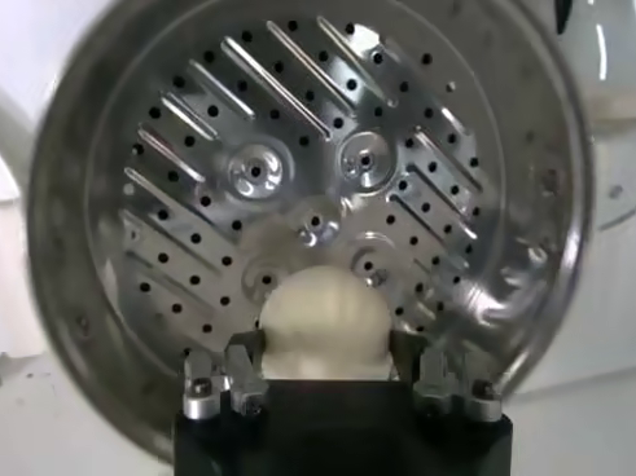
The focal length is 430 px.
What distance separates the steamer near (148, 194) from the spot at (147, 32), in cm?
8.9
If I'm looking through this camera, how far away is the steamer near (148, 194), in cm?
25.1
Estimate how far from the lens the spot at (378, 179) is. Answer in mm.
278
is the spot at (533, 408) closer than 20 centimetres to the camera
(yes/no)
no
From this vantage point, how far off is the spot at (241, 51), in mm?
242
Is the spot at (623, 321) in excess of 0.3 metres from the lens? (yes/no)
yes
